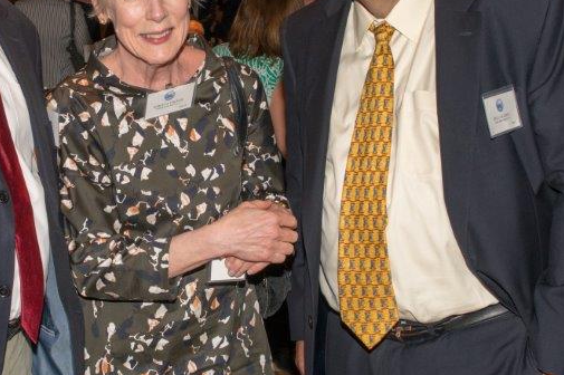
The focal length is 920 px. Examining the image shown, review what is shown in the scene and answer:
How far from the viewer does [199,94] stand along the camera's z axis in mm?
2055

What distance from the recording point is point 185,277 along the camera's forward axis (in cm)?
204

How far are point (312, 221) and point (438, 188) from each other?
331 millimetres

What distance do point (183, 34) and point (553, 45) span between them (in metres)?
0.76

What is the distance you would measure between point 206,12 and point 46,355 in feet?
40.3

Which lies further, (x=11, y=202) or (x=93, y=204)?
(x=93, y=204)

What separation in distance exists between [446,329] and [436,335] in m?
0.03

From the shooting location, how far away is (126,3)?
1978mm

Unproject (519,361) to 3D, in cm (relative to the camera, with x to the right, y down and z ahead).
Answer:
(47, 35, 194)

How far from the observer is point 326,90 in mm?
2128

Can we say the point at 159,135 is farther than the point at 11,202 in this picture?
Yes

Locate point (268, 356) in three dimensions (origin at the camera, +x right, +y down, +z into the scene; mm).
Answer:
(-34, 399, 2221)

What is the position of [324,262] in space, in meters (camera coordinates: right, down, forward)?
(0.10, 0.17, 2.17)

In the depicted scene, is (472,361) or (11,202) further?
(472,361)

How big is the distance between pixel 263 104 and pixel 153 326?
57 centimetres

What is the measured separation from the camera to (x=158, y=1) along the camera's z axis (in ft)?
6.48

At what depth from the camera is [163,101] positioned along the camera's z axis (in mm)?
2002

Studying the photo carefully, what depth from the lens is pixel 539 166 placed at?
6.25 ft

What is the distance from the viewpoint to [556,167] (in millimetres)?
1868

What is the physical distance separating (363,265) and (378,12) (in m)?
0.55

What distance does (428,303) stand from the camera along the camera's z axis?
1940 mm
